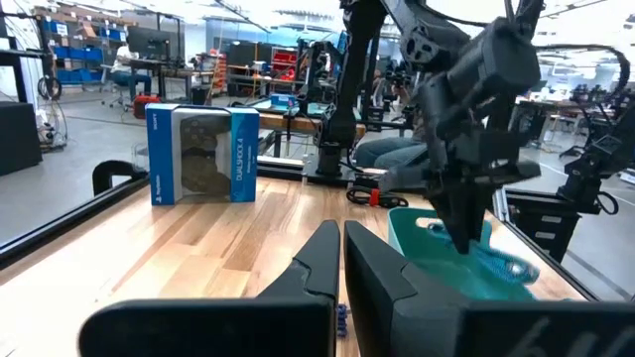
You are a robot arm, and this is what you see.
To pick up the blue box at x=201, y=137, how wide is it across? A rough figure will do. approximately 17 cm
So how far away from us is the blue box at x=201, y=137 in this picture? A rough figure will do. approximately 55 cm
